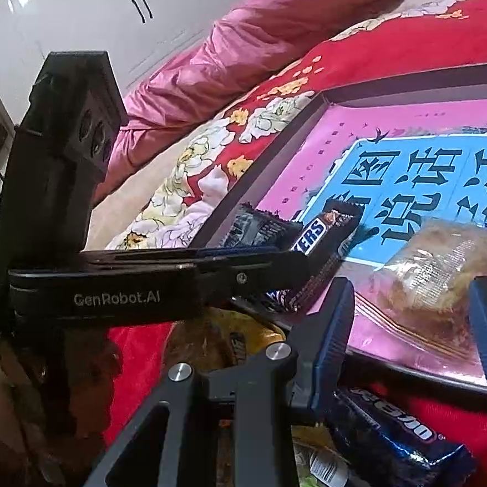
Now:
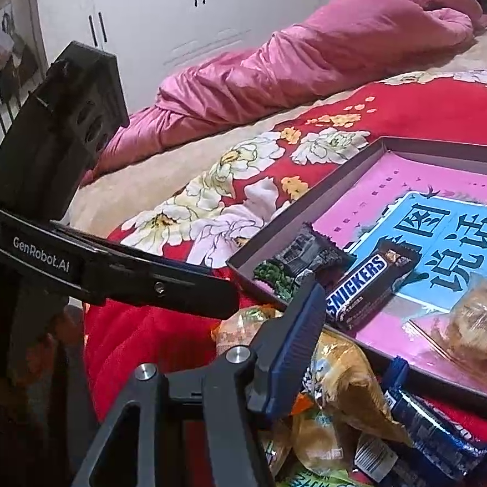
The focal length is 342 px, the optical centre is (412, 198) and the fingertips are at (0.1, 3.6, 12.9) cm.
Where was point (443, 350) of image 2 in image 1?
[389, 318]
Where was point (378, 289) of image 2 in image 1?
[320, 257]
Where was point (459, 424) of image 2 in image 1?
[415, 418]
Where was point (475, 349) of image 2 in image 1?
[425, 310]
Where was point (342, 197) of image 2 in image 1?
[288, 164]
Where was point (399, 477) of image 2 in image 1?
out of view
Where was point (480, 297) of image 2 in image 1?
[423, 242]
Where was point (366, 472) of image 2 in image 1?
[324, 481]
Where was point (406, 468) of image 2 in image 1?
[358, 478]
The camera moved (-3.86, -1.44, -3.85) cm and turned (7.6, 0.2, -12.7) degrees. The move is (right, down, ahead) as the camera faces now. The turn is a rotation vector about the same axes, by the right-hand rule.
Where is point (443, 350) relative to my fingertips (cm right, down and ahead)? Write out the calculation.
Match in image 1: (389, 318)
Lens distortion: large, but it mostly cancels out here
Without the rotation = (389, 318) rotated by (-7.6, -0.2, 12.7) degrees = (354, 363)
Shift in x = 354 - 443 = -89 px
Pixels from centre = 354 - 412 = -58 px
Depth = (focal length × move right - pixels from centre × move ahead) / shift = (342 × (-3.86) - (-58) × (-3.85)) / (-89) = (-1320.12 - 223.3) / (-89) = -1543.42 / (-89) = 17.3 cm
Right of the camera ≈ 1.7 cm
Down from the camera ≈ 8.3 cm
Offset = (right, down, depth) - fingertips = (1.7, 8.3, 17.3) - (0.1, 3.6, 12.9) = (1.6, 4.7, 4.4) cm
Is that point where the fingertips would close? no
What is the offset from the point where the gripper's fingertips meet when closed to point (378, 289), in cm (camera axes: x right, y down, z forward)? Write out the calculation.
Match in image 1: (320, 257)
Lens distortion: small
Without the rotation = (320, 257) rotated by (-7.6, -0.2, 12.7) degrees = (300, 282)
Shift in x = 300 - 378 = -78 px
Pixels from centre = 300 - 412 = -112 px
Depth = (focal length × move right - pixels from centre × move ahead) / shift = (342 × (-3.86) - (-112) × (-3.85)) / (-78) = (-1320.12 - 431.2) / (-78) = -1751.32 / (-78) = 22.5 cm
Right of the camera ≈ -2.3 cm
Down from the camera ≈ 6.2 cm
Offset = (right, down, depth) - fingertips = (-2.3, 6.2, 22.5) - (0.1, 3.6, 12.9) = (-2.4, 2.6, 9.6) cm
Is that point where the fingertips would close? no
